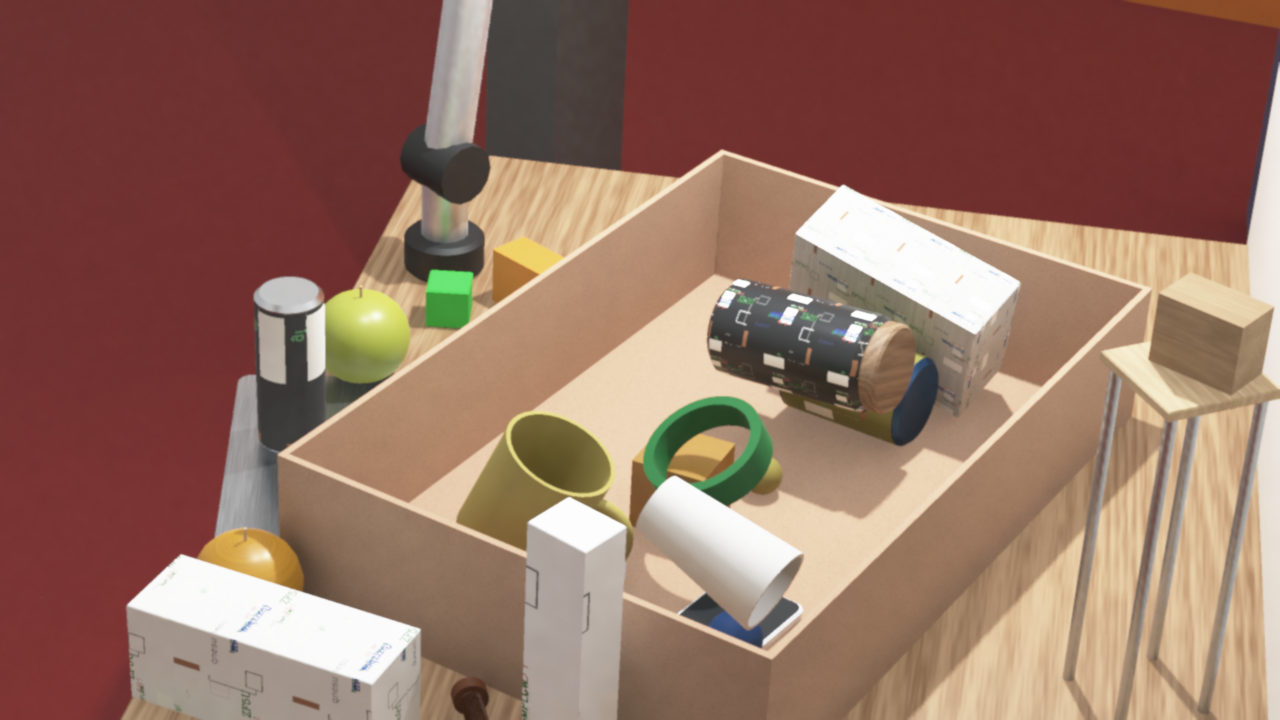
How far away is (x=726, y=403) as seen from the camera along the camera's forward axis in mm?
2015

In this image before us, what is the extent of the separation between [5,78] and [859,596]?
3.01 meters

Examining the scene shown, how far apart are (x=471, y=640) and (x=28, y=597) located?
1.55 meters

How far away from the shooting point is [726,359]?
7.003ft

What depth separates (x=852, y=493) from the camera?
2.12 m

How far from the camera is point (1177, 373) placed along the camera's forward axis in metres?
1.78

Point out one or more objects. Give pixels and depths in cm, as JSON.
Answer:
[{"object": "box", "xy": [266, 651], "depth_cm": 179.6}]

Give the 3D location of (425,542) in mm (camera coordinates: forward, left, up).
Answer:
(1872, 146, -124)

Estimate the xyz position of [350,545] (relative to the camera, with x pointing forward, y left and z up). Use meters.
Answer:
(1.916, 0.202, -0.129)

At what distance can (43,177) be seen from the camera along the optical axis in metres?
4.24

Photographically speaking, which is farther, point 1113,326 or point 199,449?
point 199,449

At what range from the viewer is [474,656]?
1894mm

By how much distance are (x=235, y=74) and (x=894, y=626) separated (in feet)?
9.44

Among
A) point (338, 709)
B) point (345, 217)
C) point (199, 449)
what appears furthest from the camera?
point (345, 217)

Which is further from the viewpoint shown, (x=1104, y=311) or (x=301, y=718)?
(x=1104, y=311)

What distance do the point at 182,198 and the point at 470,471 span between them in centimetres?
217.4

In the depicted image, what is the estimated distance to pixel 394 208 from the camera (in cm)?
419.9

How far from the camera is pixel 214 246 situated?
160.27 inches
